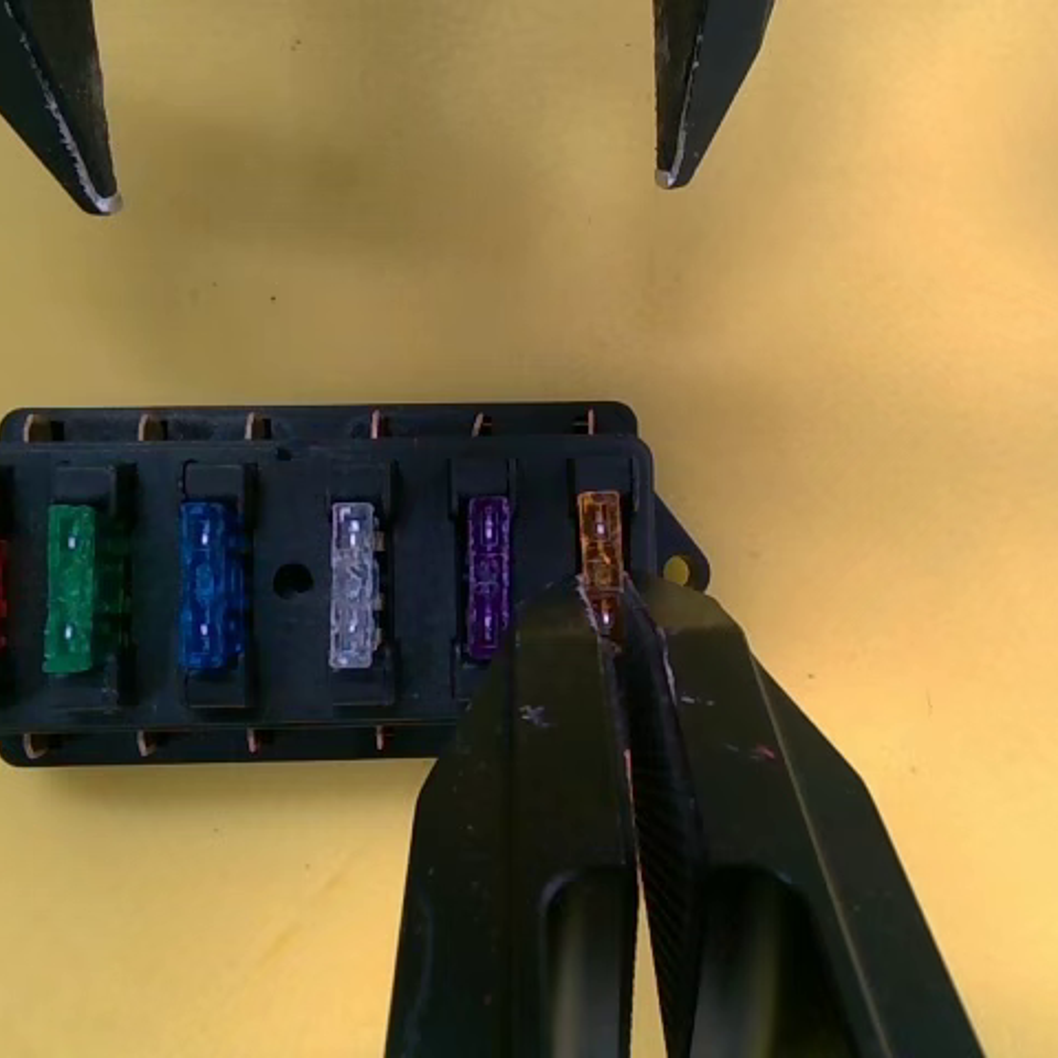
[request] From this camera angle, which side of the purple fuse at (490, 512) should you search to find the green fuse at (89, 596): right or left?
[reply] left
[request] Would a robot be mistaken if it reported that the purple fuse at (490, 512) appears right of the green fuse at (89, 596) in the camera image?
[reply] no
